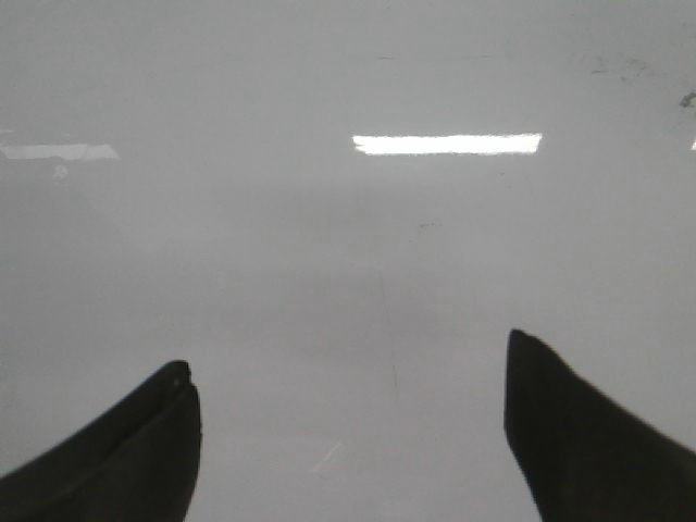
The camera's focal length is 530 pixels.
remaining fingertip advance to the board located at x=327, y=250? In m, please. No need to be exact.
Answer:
0.22 m
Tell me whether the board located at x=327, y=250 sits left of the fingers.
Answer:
yes
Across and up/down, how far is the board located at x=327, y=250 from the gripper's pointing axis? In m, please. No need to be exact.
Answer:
0.02 m to the left, 0.05 m down
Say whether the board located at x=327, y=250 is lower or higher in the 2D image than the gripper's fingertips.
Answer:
higher
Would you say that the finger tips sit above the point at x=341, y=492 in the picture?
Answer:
yes
